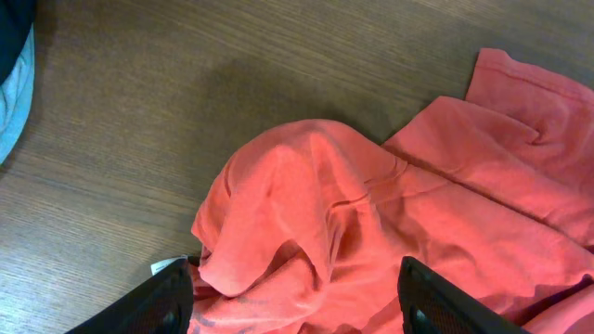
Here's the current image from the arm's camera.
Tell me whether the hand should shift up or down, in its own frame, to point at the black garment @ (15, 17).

Up

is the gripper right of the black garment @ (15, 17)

Yes

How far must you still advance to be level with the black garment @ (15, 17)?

About 19.0 cm

